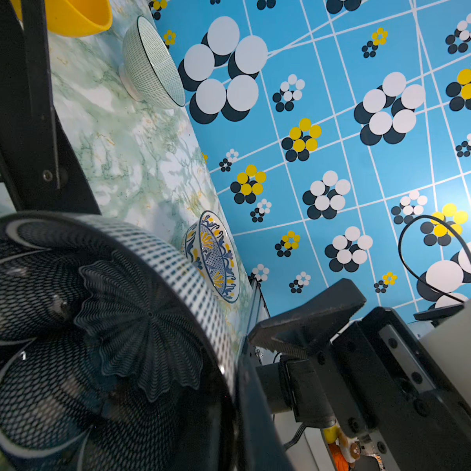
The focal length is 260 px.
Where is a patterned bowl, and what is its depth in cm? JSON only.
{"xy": [198, 247], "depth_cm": 31.6}
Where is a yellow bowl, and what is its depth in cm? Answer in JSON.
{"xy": [77, 18], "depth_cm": 21.9}
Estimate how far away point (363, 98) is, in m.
0.578
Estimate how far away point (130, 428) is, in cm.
12.1
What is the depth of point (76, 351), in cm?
12.9
